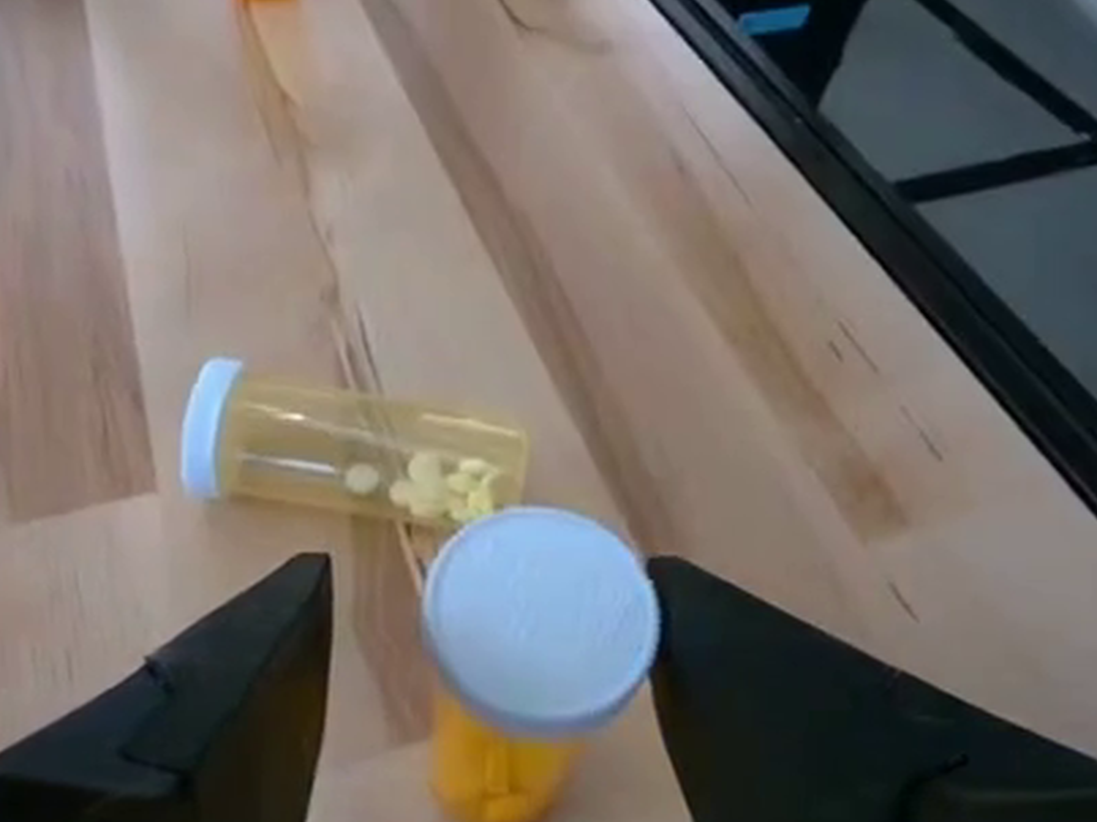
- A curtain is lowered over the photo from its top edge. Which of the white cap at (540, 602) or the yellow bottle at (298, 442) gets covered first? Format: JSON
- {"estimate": "the yellow bottle"}
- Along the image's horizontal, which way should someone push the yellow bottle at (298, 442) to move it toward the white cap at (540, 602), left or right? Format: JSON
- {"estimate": "right"}
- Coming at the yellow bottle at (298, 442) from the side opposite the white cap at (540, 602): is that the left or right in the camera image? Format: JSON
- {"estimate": "left"}
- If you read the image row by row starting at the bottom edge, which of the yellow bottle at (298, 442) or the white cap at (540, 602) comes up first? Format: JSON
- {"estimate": "the white cap"}
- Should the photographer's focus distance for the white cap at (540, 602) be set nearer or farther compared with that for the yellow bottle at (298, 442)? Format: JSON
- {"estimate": "nearer"}
